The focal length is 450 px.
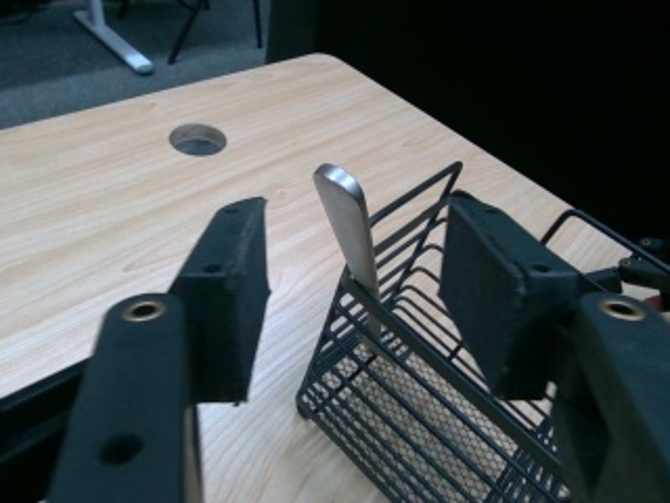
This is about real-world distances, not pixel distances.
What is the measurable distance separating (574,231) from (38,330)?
0.44m

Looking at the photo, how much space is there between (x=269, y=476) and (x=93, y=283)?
160mm

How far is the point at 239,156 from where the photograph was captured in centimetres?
40.0

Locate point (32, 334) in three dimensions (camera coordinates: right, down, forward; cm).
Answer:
(-17.1, 4.7, 25.1)

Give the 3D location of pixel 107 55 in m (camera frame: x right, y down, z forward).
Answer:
(-0.860, -0.742, 1.688)

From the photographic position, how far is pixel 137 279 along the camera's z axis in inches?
11.40

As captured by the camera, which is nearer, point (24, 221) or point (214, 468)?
point (214, 468)

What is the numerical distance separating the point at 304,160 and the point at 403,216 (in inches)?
4.10

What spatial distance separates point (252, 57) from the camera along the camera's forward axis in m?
1.91

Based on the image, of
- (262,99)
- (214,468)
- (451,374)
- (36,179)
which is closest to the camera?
(451,374)

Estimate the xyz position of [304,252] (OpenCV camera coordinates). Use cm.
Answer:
(-2.3, 0.1, 33.7)

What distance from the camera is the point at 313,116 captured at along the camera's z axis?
0.47 metres

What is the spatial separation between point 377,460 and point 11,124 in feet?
5.08

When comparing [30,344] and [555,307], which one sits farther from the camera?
[30,344]

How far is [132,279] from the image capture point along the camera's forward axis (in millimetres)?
289

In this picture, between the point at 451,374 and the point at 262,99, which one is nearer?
the point at 451,374

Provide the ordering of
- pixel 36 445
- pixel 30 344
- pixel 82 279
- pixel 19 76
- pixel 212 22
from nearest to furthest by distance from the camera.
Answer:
pixel 36 445 < pixel 30 344 < pixel 82 279 < pixel 19 76 < pixel 212 22

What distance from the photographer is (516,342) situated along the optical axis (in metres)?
0.08

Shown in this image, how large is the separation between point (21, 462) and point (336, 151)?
395 mm

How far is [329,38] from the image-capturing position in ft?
4.75

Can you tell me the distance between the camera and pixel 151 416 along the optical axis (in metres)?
0.05

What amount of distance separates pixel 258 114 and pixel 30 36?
1.77m

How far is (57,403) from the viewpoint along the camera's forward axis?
2.65 inches
